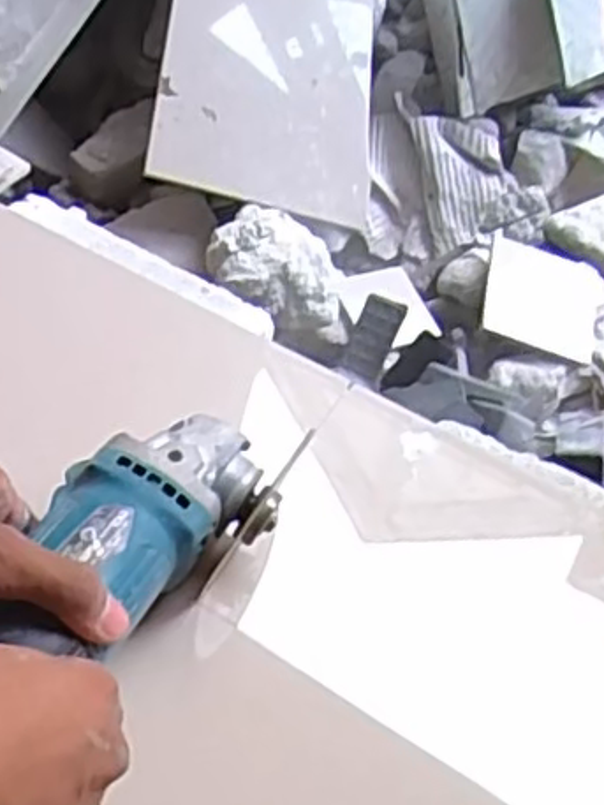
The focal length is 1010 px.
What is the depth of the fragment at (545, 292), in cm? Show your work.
Edge pixels: (487, 272), (603, 311)
True span ~ 10.6 cm
Span in the image = sqrt((603 - 487)**2 + (311 - 272)**2) = 122 px
Depth = focal length * true span / span in the image = 1010 * 10.6 / 122 = 87.8 cm
